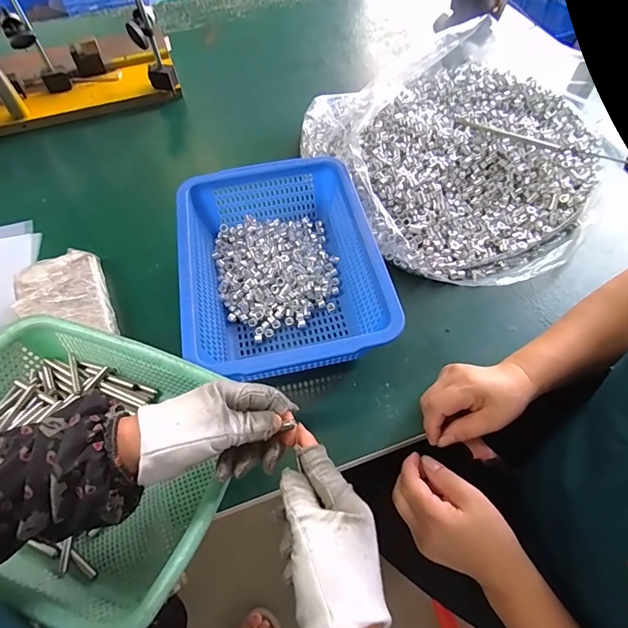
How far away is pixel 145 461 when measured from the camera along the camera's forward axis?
28.1 cm

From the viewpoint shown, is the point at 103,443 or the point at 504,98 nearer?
the point at 103,443

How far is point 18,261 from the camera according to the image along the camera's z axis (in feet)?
2.120

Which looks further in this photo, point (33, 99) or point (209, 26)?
point (209, 26)

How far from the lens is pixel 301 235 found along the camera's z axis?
0.629 metres

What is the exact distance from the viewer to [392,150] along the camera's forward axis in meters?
0.659

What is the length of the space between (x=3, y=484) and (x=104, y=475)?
5.7cm

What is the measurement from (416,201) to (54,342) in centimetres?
49.7

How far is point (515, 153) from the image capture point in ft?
2.128

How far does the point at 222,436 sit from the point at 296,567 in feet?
0.308

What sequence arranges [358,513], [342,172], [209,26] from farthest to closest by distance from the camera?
[209,26] → [342,172] → [358,513]

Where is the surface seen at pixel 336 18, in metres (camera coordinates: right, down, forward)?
(0.056, -0.746, 1.069)

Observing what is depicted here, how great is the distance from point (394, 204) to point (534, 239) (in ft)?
0.691

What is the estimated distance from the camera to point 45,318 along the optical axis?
0.455 metres

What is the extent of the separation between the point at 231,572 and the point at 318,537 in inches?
35.79

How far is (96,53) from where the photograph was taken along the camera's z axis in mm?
887

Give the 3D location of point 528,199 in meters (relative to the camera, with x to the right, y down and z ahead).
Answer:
(0.325, -0.174, 0.643)

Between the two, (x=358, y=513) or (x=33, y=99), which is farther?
(x=33, y=99)

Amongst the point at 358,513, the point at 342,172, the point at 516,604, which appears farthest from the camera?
the point at 342,172

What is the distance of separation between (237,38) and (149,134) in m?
0.369

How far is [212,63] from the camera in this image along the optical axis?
3.074 ft

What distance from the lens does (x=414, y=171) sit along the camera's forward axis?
0.637m

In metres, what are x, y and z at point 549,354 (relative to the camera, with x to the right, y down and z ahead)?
(0.262, 0.045, 0.470)
